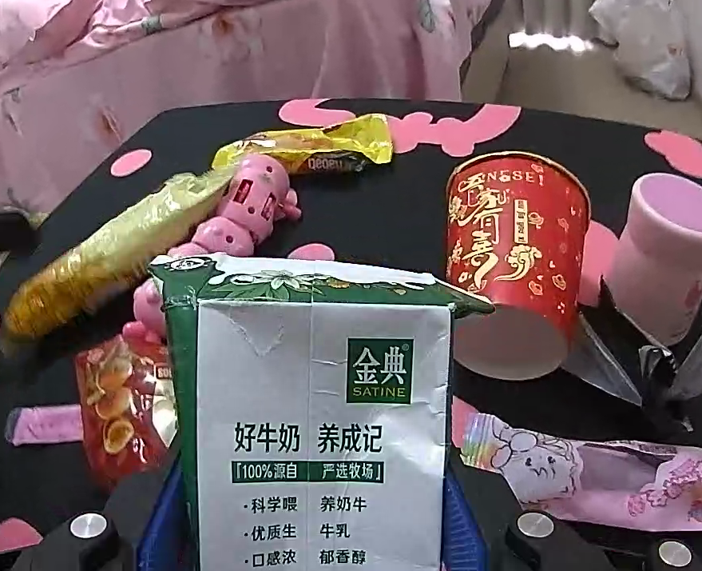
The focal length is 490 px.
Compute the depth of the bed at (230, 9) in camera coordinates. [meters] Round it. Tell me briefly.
Maybe 0.52 m.
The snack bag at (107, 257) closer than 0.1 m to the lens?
nope
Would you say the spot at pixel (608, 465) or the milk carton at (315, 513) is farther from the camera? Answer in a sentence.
The spot at pixel (608, 465), it's more distant.
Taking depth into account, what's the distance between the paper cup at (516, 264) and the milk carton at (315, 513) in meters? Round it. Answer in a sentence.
My estimate is 0.12 m.
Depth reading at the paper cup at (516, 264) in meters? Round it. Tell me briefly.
Roughly 0.18 m from the viewpoint.
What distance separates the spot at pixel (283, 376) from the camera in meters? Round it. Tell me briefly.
Roughly 0.09 m.
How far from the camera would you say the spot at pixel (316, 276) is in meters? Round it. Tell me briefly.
Somewhere near 0.10 m.
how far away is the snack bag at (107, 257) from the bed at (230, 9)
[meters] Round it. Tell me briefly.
Somewhere around 0.42 m.
